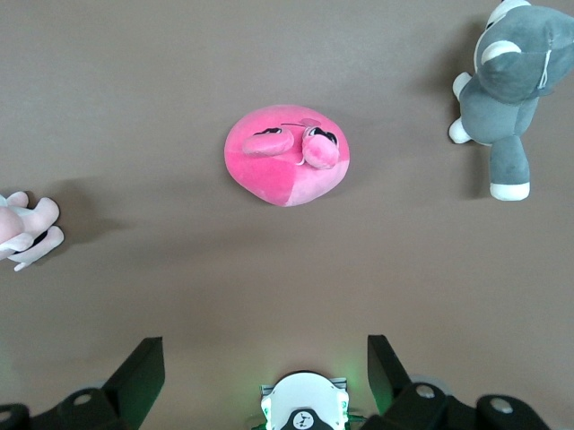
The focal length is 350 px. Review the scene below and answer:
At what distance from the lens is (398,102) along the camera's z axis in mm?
577

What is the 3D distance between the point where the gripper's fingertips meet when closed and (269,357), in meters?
0.609

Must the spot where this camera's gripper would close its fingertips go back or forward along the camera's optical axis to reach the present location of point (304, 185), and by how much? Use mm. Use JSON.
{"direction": "forward", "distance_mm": 319}

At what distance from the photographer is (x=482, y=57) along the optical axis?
43.9cm

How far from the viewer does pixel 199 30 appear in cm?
54.9

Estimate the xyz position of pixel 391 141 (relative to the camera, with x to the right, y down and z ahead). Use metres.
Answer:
(0.176, -0.130, 0.596)

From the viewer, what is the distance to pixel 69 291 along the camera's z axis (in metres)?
0.683

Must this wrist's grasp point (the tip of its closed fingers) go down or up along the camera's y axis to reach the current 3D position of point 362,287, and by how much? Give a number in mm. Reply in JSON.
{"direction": "down", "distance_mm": 78}

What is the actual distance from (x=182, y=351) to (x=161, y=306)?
0.110 meters

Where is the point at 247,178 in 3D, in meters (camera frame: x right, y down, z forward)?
(-0.059, -0.055, 0.503)

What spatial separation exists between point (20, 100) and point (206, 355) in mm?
580

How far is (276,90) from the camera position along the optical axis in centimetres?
57.4

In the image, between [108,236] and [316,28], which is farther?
[108,236]

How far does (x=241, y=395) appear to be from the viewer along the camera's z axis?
2.468ft

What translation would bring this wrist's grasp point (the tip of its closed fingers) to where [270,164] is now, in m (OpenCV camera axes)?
(-0.014, -0.129, 0.296)

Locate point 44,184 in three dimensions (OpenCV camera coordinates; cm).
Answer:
(-44.2, -5.7, 62.2)

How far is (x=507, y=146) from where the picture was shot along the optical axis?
1.671 feet

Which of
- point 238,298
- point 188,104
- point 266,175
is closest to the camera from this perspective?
point 266,175

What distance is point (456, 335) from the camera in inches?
27.75

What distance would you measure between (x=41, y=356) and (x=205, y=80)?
2.189 ft

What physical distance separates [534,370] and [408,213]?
0.457 meters

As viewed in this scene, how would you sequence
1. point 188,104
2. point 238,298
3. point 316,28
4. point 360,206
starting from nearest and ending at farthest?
point 316,28 < point 188,104 < point 360,206 < point 238,298

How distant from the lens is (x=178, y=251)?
65.7cm

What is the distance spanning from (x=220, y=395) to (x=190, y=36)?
0.709 metres

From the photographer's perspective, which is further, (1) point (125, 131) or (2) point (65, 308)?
(2) point (65, 308)

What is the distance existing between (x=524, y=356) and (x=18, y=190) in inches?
41.07

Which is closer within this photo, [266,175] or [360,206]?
[266,175]
